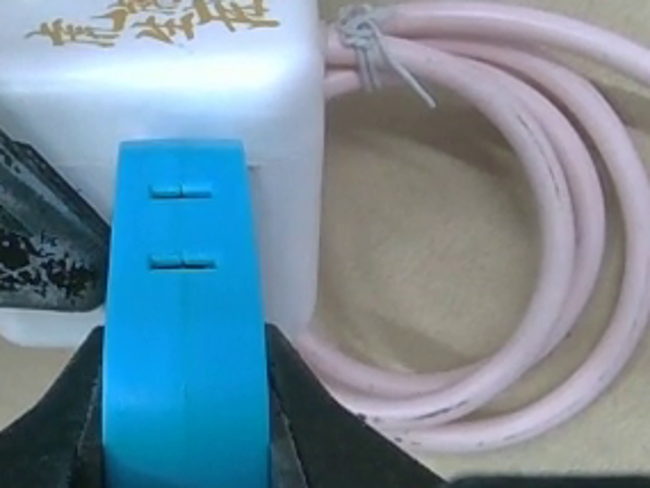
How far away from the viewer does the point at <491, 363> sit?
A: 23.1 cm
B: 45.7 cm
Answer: A
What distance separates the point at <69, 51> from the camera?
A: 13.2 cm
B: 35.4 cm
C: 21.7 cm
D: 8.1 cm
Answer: A
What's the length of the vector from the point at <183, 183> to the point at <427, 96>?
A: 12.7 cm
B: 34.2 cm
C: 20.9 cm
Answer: A
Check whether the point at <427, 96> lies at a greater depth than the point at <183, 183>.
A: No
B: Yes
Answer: B
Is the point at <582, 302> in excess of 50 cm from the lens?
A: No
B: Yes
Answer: A
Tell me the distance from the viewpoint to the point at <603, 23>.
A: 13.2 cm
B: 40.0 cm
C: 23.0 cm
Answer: C
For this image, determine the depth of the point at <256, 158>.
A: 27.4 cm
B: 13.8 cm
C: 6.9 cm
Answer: B
